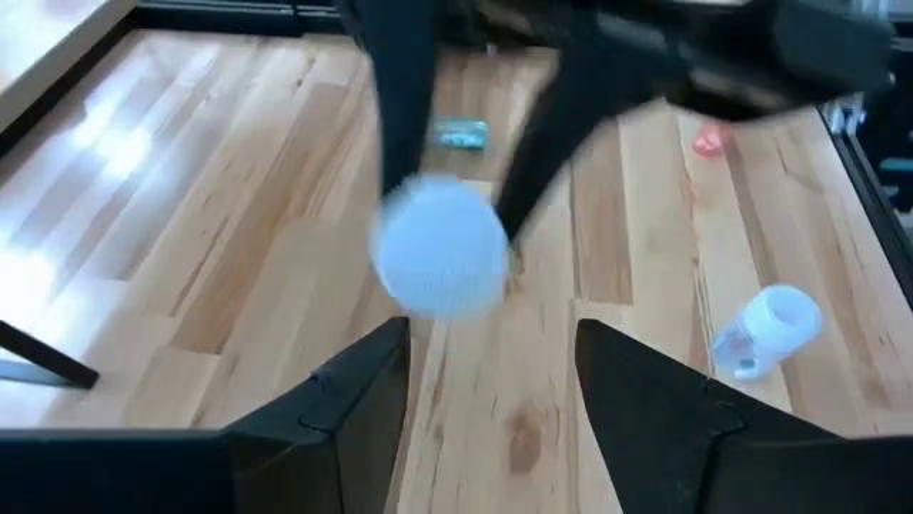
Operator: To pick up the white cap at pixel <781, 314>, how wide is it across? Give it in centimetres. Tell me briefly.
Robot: It's about 3.8 centimeters across.
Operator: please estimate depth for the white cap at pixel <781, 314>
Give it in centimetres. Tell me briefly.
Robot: Depth: 24.7 centimeters.
